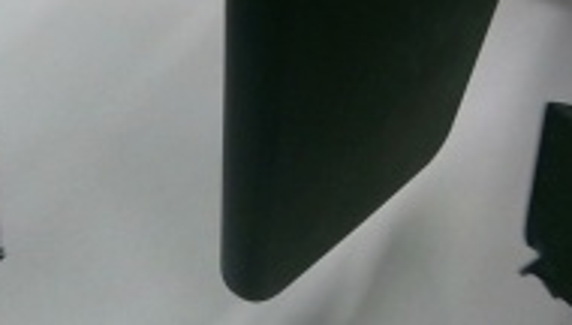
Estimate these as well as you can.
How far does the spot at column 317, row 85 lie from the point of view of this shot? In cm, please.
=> 11.6 centimeters
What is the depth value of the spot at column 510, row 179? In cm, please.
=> 22.3 centimeters
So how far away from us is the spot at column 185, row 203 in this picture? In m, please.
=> 0.207 meters
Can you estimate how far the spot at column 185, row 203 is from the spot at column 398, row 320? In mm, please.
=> 71 millimeters
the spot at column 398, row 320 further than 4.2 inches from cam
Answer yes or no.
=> yes
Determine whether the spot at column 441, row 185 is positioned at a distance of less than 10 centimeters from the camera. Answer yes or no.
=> no
